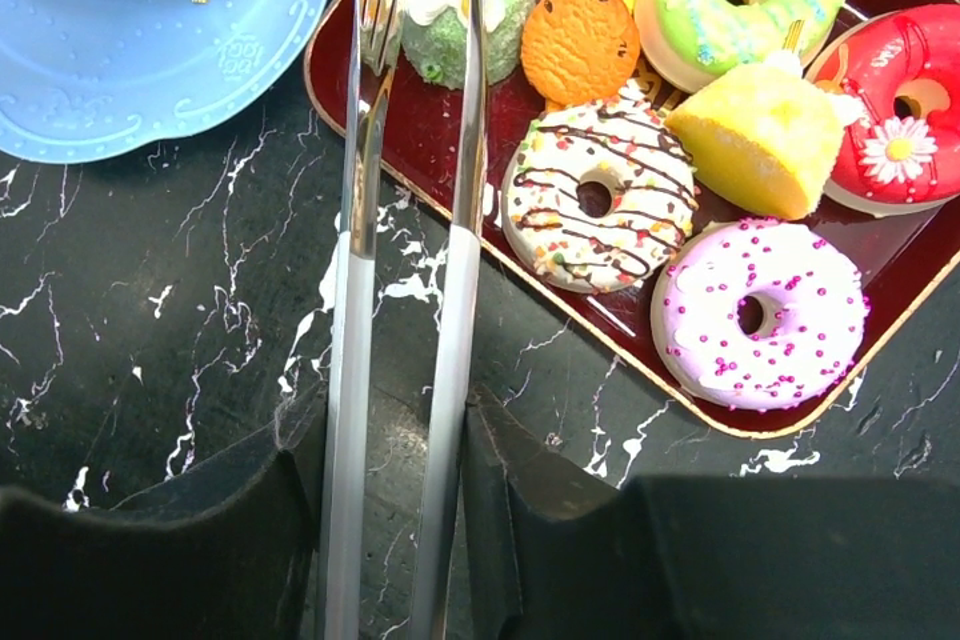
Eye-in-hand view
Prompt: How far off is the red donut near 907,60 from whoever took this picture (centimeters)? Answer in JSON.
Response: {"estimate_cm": 18.9}

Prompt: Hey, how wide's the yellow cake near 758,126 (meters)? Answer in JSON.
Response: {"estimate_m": 0.048}

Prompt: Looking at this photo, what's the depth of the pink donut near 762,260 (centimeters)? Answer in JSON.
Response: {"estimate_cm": 19.3}

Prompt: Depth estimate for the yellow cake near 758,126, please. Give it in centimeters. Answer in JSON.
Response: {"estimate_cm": 17.3}

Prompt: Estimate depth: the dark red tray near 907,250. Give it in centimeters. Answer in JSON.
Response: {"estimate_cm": 21.5}

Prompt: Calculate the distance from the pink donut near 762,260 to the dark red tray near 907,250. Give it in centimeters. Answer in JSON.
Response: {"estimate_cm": 7.2}

